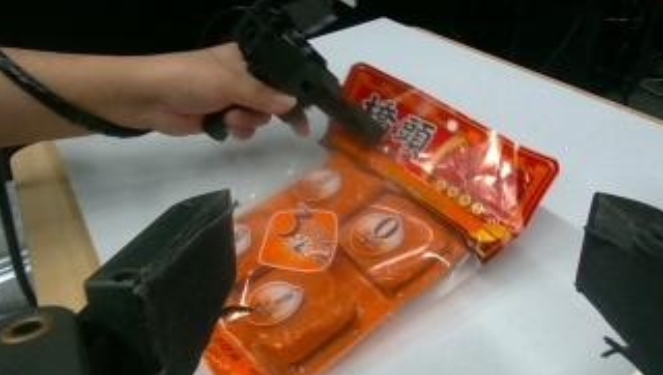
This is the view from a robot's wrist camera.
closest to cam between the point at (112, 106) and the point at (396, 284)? The point at (396, 284).
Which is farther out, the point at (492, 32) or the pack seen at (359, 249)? The point at (492, 32).
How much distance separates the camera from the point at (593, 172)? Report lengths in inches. Approximately 14.9 inches.
